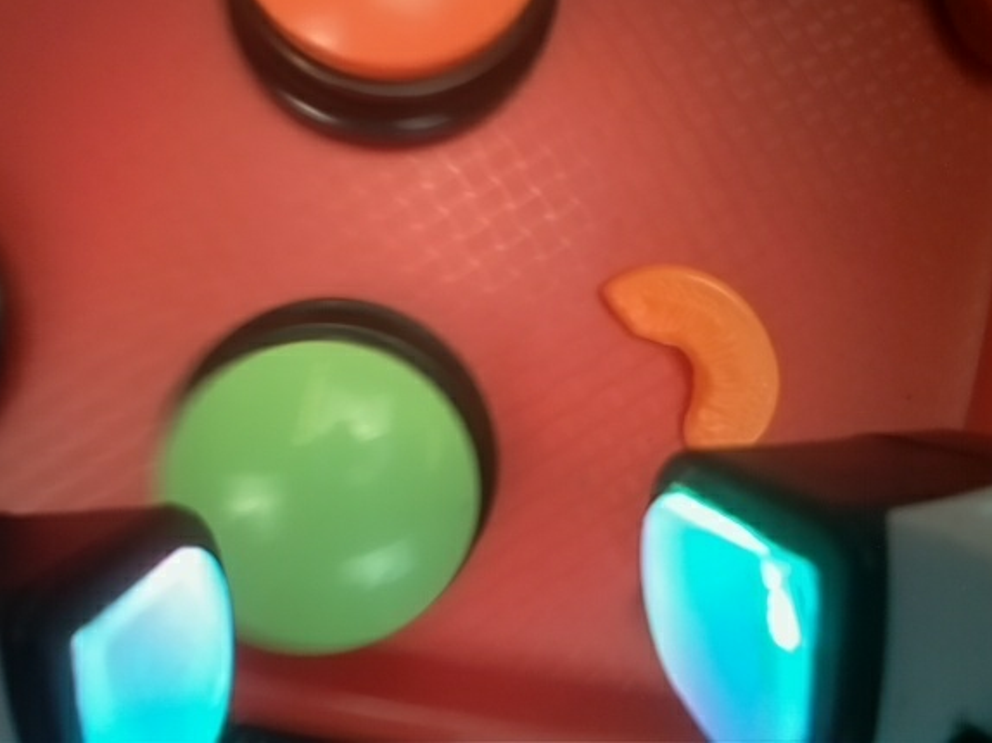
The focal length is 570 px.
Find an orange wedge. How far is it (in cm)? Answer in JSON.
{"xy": [704, 344], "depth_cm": 14.9}
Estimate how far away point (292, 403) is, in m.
0.123
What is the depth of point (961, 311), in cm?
17.1
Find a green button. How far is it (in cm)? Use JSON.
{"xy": [324, 493], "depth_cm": 12.3}
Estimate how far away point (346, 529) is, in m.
0.124
